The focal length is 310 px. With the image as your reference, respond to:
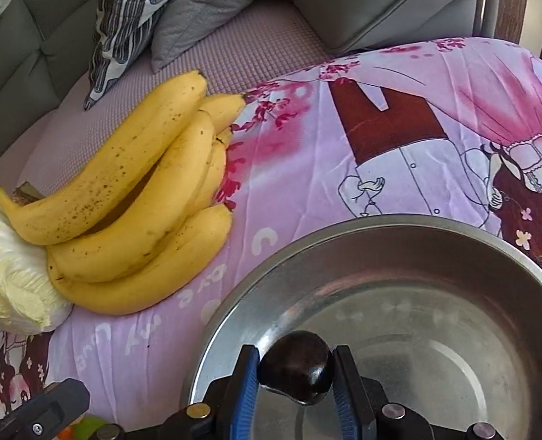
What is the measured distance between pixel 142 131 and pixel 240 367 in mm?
149

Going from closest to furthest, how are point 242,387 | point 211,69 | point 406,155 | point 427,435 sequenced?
point 427,435 → point 242,387 → point 406,155 → point 211,69

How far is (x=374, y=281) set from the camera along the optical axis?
171 mm

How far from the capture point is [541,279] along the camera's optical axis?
111 mm

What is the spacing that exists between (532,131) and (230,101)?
0.253 m

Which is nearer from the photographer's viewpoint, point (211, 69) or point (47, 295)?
point (47, 295)

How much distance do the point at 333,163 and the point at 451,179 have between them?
89 mm

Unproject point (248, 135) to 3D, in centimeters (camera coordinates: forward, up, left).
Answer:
(28.3, 8.2, 2.2)

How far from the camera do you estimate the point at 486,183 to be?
0.177 metres

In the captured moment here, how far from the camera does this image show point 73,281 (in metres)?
0.210

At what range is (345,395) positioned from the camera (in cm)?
8.0

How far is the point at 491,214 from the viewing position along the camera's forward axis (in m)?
0.164

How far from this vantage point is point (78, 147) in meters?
0.425

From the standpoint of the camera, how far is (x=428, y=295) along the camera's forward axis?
157 millimetres

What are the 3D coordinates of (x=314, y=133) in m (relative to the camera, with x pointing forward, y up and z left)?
(0.251, 0.075, -0.035)

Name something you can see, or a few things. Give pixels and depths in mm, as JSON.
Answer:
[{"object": "dark cherry", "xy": [296, 372], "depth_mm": 104}, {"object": "steel bowl", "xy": [459, 265], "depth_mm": 147}]

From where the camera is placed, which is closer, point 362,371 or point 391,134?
point 362,371

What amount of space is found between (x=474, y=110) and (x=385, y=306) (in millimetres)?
192
